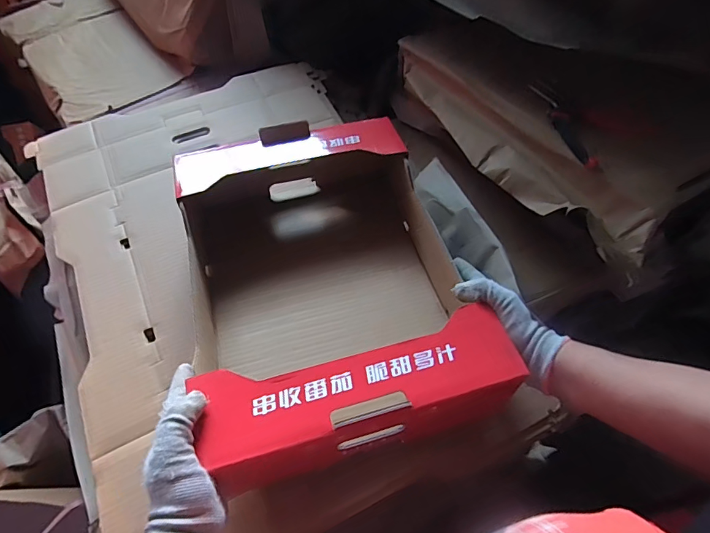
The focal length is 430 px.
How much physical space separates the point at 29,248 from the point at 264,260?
21.65 inches

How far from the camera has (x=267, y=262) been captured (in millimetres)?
603

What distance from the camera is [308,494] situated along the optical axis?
44.6 cm

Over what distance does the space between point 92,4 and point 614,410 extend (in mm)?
1349

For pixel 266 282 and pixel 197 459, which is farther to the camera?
pixel 266 282

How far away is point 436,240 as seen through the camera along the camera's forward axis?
517mm

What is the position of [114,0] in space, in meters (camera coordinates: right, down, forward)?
(-0.574, -0.636, 1.036)

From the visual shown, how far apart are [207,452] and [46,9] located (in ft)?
4.035

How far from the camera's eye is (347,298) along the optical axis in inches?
21.74

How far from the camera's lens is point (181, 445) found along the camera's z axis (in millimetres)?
324

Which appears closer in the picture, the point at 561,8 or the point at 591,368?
the point at 591,368

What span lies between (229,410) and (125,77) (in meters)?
0.859

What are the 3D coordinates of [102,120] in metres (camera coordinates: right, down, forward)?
(-0.432, -0.249, 0.741)

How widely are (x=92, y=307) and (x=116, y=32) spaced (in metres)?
0.760

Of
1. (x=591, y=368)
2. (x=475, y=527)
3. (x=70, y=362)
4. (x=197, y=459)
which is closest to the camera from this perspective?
(x=197, y=459)

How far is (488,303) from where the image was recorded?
423 mm

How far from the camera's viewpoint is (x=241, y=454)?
0.347 m

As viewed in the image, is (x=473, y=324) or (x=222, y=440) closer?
(x=222, y=440)

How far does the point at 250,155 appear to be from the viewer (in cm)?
56.3

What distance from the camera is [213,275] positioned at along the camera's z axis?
0.588 metres

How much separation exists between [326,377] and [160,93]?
0.776m

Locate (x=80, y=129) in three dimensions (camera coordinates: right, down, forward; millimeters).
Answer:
(-460, -230, 726)

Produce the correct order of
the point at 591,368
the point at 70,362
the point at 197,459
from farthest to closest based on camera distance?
the point at 70,362
the point at 591,368
the point at 197,459
